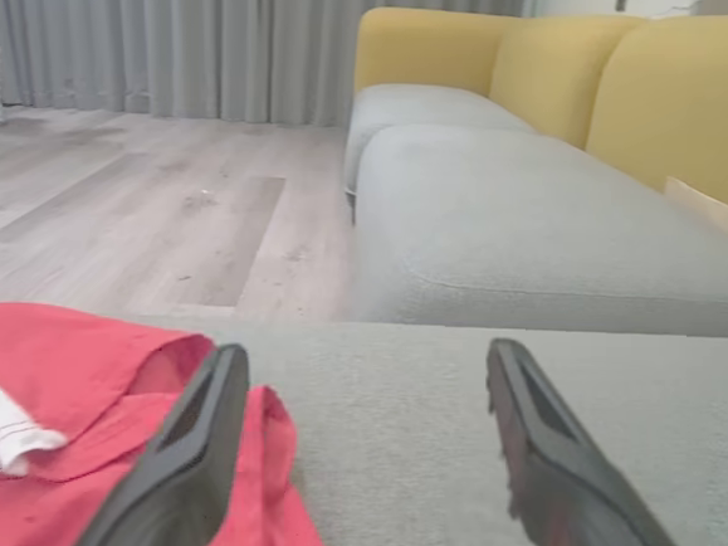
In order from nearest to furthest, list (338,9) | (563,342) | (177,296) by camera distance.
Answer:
(563,342) < (177,296) < (338,9)

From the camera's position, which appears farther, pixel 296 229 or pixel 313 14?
pixel 313 14

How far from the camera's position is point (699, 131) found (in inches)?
45.12

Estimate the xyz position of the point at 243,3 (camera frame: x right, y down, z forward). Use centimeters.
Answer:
(-68.4, -152.9, 355.7)

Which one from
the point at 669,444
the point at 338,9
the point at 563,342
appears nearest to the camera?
the point at 669,444

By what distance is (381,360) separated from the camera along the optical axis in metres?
0.436

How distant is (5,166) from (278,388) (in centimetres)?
238.6

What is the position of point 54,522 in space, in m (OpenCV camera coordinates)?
(-0.117, 0.094, 0.225)

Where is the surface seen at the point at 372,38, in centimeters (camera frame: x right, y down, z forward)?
(4.0, -105.6, 282.9)

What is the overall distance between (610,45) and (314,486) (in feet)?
5.516

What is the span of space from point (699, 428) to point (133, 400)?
1.066 ft

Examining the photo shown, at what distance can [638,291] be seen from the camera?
707 mm

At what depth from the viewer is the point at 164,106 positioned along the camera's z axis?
3.732 m

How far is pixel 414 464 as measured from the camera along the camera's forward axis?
1.056 ft

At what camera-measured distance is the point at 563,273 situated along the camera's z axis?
2.367 feet

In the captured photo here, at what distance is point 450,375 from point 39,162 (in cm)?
248.9

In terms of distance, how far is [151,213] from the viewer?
193.6 centimetres

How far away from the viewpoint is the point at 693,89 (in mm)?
1183

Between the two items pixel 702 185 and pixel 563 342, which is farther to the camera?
pixel 702 185

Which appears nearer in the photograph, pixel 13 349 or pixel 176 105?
pixel 13 349

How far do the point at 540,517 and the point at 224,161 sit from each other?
274.8 cm

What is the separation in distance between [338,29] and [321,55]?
7.02 inches

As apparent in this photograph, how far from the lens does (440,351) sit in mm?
455
